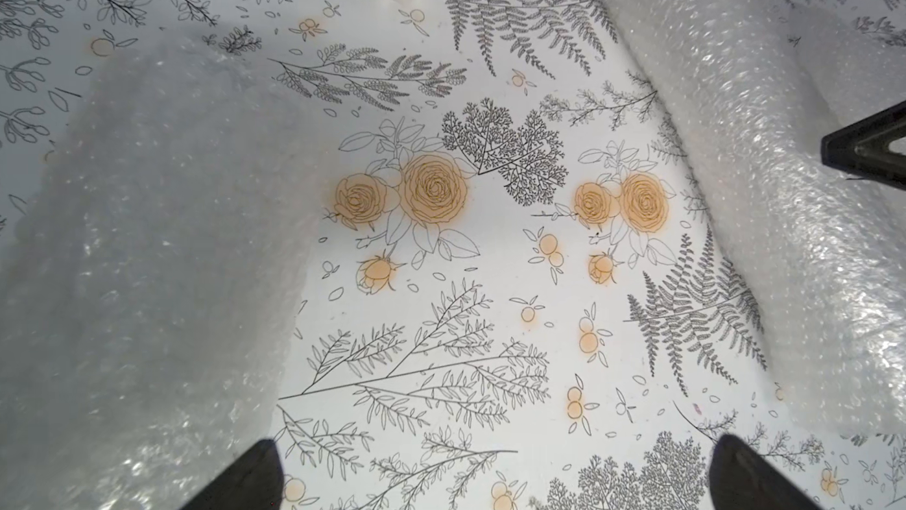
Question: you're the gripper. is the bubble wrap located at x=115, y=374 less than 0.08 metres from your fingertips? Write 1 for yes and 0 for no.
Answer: 0

